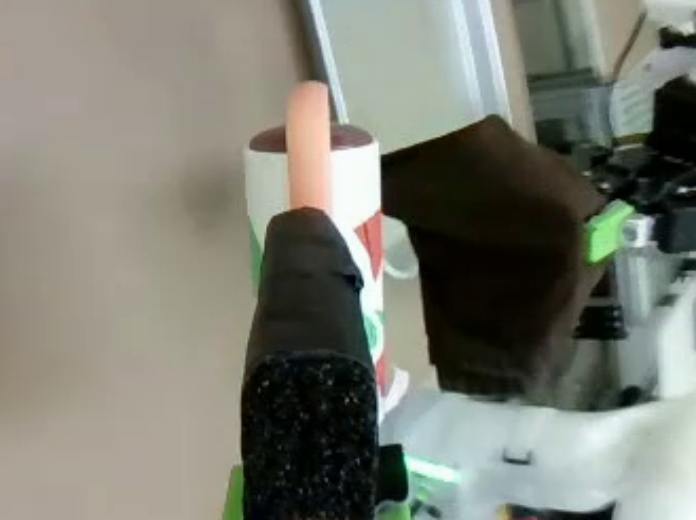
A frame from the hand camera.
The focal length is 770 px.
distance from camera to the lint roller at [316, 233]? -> Its depth is about 0.158 m.
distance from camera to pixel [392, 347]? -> Its depth is about 0.678 m.
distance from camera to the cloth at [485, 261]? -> Its depth is about 0.403 m.
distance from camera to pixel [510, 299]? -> Its depth is about 0.404 m.
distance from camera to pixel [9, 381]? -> Its depth is about 0.379 m.
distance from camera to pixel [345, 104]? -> Its depth is about 0.629 m.
